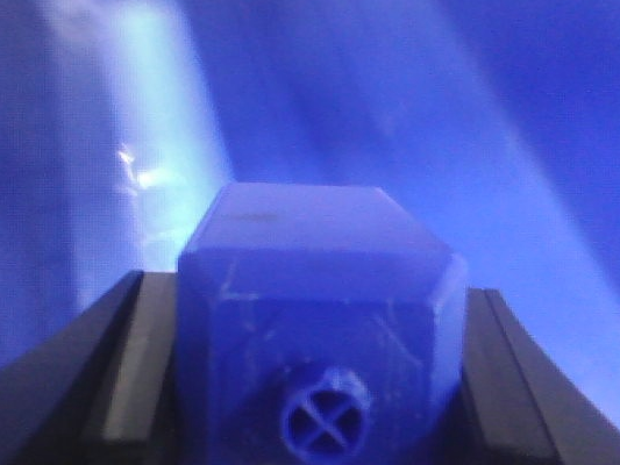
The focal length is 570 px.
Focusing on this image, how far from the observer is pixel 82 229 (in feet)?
1.059

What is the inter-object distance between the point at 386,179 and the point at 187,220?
4.73 inches

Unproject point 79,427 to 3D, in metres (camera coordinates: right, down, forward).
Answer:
(-0.030, 0.026, 0.077)

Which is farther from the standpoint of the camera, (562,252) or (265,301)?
(562,252)

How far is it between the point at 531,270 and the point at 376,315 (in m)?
0.268

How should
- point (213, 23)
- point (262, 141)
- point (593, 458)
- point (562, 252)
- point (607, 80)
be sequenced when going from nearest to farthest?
point (593, 458) → point (607, 80) → point (562, 252) → point (262, 141) → point (213, 23)

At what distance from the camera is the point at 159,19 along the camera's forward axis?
0.397 m

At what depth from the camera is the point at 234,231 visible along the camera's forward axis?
92mm

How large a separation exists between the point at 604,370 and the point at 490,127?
15.2cm

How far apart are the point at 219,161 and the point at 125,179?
0.057m

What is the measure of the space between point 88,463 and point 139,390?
1.2cm

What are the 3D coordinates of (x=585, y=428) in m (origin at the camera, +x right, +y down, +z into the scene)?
(0.036, 0.025, 0.077)

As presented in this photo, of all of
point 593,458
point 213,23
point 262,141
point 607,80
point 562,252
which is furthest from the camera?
point 213,23

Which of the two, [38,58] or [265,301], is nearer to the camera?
[265,301]

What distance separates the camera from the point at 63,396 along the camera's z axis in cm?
7.2

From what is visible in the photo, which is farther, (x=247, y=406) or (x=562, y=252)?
(x=562, y=252)

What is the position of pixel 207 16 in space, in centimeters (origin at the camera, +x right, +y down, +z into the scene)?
(-7.3, -15.4, 40.0)

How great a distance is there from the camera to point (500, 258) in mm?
322

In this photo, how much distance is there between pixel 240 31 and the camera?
394 millimetres

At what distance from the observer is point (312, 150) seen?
35.0 centimetres

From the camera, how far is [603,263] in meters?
0.320

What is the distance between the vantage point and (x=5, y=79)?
1.192ft
